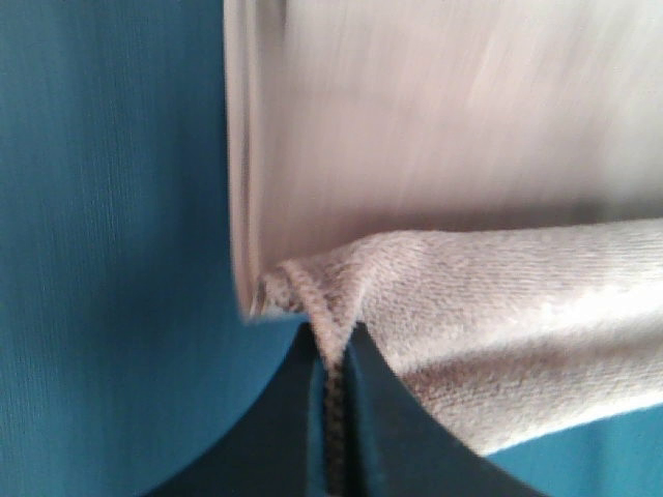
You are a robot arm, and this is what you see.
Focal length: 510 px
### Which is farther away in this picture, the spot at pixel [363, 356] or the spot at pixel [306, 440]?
The spot at pixel [363, 356].

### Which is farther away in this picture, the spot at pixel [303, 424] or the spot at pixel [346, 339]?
The spot at pixel [346, 339].

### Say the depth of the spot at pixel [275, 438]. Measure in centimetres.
Roughly 7.2 centimetres.

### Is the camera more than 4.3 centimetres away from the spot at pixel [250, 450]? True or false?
True.

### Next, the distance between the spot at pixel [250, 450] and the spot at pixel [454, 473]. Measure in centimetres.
Roughly 2.7 centimetres.

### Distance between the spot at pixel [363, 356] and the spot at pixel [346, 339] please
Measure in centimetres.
Roughly 0.9 centimetres.

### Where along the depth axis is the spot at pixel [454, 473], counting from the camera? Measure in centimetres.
Roughly 6.3 centimetres.

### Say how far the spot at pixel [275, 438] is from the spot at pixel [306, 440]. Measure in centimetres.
Roughly 0.4 centimetres.

